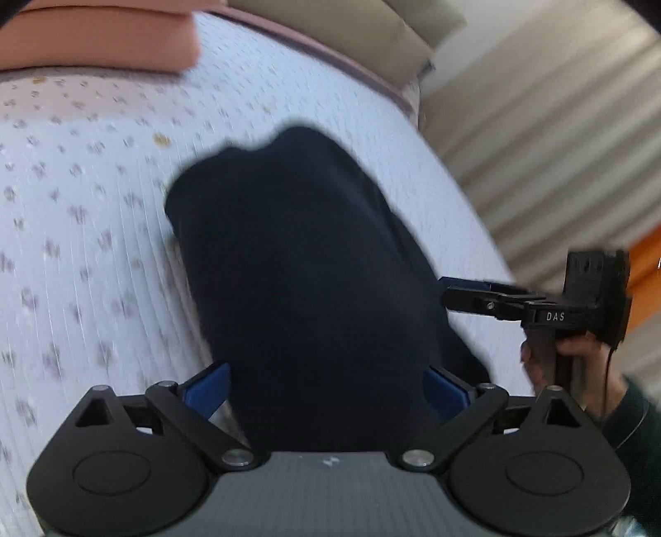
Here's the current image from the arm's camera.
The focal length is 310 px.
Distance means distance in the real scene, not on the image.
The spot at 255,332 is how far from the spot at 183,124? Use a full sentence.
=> distance from the spot at 183,124 to the spot at 255,332 is roughly 263 mm
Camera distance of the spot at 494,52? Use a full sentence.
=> The camera is separated from the spot at 494,52 by 1148 mm.
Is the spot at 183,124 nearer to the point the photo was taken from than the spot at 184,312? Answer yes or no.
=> no
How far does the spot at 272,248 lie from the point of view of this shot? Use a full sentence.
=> The estimated depth of the spot at 272,248 from the camera is 144 mm.
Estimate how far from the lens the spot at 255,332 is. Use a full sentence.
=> Relative to the camera, the spot at 255,332 sits at a depth of 138 mm.
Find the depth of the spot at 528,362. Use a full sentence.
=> The spot at 528,362 is at a depth of 230 mm.
